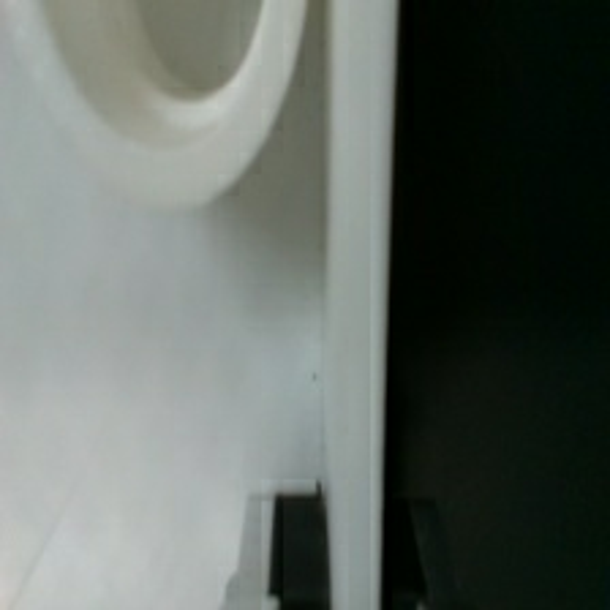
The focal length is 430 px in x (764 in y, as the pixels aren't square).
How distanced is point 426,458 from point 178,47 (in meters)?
0.07

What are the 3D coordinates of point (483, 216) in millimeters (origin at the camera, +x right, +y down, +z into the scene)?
(35, -9, 87)

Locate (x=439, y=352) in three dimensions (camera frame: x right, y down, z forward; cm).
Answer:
(2.8, 0.6, 9.2)

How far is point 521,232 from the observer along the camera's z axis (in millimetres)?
87

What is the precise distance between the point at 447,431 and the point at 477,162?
0.110 ft

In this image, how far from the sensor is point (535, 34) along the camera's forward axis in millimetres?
81

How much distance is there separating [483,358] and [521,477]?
2.0 centimetres

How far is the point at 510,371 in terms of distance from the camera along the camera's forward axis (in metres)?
0.09

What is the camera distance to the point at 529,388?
94 millimetres

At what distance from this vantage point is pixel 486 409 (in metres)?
0.10

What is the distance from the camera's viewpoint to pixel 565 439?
0.316ft

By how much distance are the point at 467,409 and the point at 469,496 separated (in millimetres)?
13

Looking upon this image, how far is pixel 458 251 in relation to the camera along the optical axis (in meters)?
0.09

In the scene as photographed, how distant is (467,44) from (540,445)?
0.05 metres

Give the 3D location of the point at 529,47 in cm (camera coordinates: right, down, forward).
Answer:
(4.1, -2.7, 8.1)

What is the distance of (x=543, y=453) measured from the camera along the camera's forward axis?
3.81 inches

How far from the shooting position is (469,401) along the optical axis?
3.71 inches
